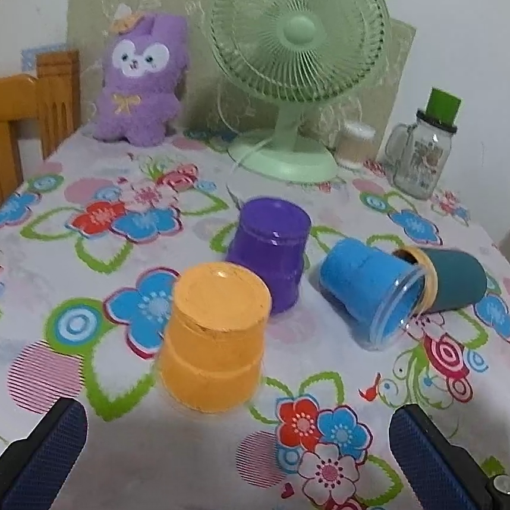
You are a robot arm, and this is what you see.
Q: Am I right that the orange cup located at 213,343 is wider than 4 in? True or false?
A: false
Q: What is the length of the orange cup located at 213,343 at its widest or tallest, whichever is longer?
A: ~3.6 in
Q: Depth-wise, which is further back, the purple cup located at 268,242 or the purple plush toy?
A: the purple plush toy
